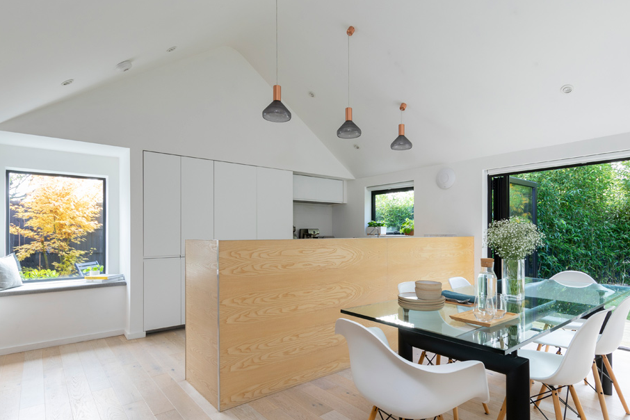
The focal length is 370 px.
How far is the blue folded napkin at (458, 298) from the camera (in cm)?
237.9
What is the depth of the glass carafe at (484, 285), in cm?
202.1
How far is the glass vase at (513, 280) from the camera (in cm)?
238.3
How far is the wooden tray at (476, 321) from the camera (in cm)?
188.1
